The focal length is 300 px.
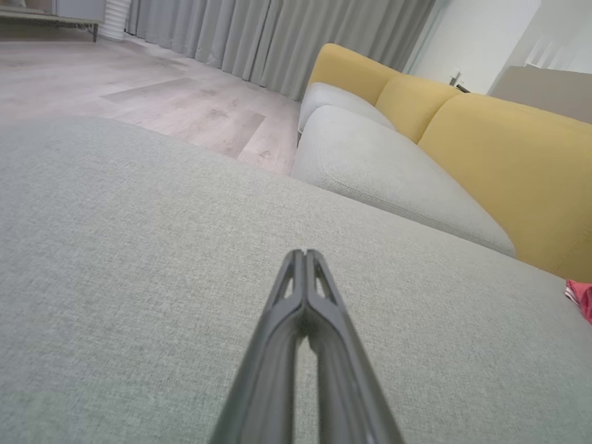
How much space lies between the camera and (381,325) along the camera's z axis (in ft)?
0.77

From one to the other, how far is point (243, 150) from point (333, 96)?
0.80 metres

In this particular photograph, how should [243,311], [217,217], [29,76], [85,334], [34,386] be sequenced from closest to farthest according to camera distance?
[34,386] → [85,334] → [243,311] → [217,217] → [29,76]

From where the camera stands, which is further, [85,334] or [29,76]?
[29,76]

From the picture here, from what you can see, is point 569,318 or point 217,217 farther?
point 569,318

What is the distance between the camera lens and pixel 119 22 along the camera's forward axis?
265.4 cm

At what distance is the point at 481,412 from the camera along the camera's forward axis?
19.9cm

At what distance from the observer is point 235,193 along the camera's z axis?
1.087ft

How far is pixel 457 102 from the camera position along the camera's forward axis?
56.09 inches

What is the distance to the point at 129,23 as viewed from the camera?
3252 millimetres

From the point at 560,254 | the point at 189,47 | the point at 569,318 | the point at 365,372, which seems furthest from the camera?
the point at 189,47

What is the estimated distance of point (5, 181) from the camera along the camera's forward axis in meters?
0.24

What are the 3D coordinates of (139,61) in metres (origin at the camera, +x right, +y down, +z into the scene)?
(-1.222, -1.258, 2.383)

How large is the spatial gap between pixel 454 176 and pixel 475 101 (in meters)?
0.40

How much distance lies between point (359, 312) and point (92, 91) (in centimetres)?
179.2

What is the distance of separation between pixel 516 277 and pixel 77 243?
1.679 feet

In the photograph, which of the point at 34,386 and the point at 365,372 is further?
the point at 34,386

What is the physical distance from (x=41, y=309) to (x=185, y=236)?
0.344 ft

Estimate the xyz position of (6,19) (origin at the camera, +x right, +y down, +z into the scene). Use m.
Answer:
(-2.022, -1.419, 2.046)

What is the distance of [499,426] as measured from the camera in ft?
0.64

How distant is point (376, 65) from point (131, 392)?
300.4 centimetres

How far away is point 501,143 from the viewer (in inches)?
39.74

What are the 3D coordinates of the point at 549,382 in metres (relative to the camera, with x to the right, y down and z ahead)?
(0.223, 0.141, 0.244)
